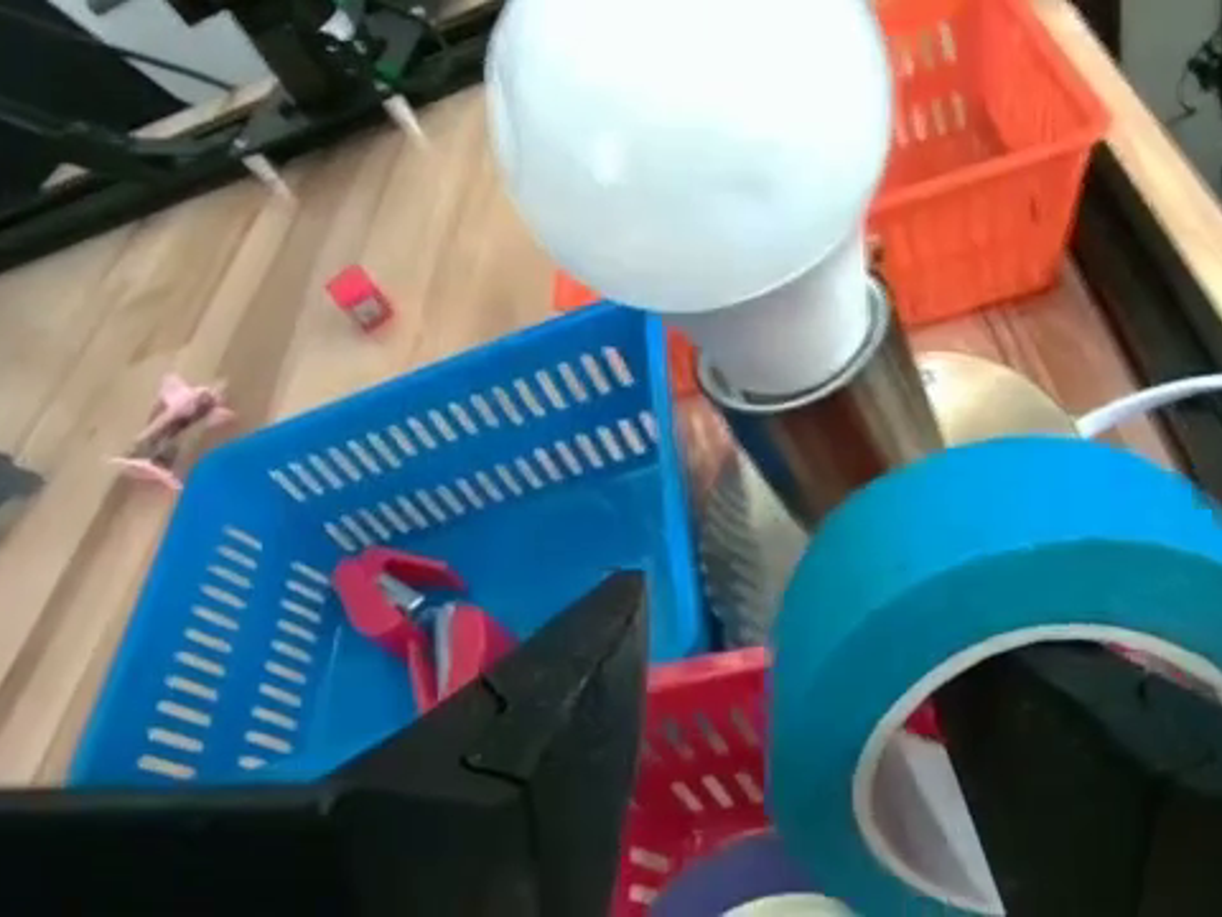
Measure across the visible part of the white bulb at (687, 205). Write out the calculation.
Physical size ≈ 5.1 cm
Opposite edges: (515, 205), (869, 205)
Size in the image = 869 − 515 = 354 px
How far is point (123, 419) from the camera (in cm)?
40.6
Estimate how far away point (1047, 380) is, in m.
0.232
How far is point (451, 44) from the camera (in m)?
0.540
